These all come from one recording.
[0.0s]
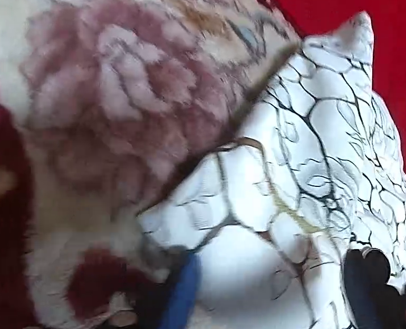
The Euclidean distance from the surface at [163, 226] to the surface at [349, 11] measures 45.7 centimeters.
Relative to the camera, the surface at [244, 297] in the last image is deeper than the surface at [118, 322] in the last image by 6.4 centimeters.
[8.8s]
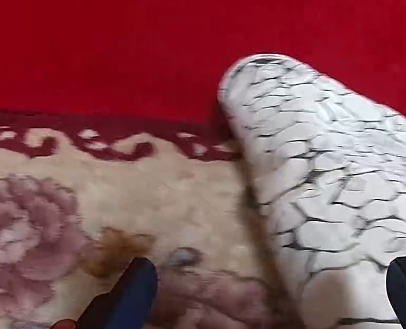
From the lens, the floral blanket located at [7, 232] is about 22.5 centimeters away.
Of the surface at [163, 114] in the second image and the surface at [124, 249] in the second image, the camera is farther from the surface at [163, 114] in the second image.
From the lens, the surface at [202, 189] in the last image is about 28.0 centimeters away.
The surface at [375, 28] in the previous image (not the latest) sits 43.0 centimeters from the camera.
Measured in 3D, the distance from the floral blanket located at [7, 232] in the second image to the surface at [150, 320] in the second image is 13.8 centimeters.
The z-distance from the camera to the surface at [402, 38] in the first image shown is 43.0 centimeters.
